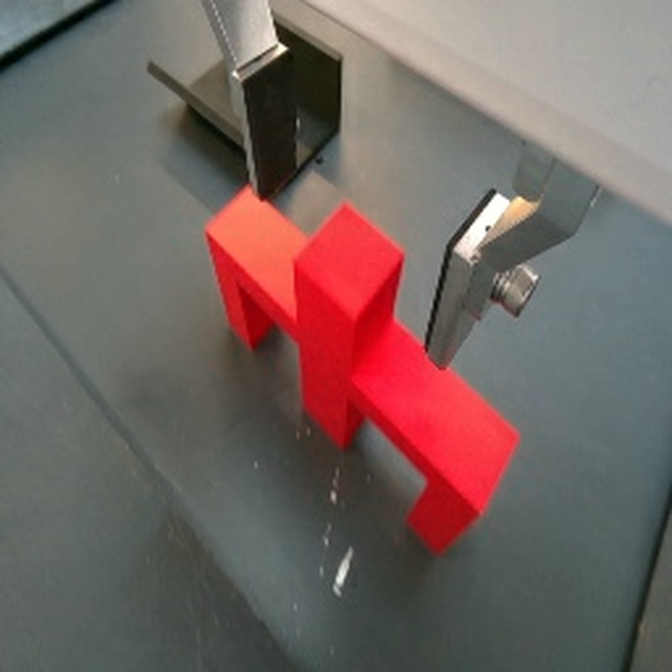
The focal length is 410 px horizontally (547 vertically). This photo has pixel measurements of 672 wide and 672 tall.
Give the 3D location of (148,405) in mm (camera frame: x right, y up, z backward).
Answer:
(-105, -30, -237)

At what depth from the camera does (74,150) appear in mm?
320

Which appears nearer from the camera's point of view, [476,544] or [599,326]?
[476,544]

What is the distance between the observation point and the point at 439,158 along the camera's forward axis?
32.0 cm

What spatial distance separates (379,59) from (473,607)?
33.7 centimetres

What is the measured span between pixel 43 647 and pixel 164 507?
5.8cm

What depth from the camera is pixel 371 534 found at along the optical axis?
0.690 ft

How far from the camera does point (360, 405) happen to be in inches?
6.97

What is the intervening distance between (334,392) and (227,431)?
0.248 feet

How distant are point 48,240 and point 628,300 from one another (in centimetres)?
39.7

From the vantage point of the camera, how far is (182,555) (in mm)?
188

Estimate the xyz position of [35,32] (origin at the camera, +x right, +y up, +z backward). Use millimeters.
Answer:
(-264, 205, -366)

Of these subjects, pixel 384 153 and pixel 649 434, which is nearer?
pixel 649 434

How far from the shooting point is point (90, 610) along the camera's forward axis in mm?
168

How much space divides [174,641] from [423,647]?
0.366 feet

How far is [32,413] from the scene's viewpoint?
0.206 metres

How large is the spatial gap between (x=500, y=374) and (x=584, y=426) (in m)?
0.050

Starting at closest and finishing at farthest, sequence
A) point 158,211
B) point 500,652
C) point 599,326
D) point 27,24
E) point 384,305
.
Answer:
point 384,305 → point 500,652 → point 599,326 → point 158,211 → point 27,24

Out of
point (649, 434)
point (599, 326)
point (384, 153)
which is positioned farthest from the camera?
point (384, 153)

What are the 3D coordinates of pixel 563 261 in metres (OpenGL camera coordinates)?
(0.162, 0.039, -0.281)

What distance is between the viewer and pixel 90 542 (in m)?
0.181

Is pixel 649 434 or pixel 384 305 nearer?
pixel 384 305

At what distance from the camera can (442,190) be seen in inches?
12.07
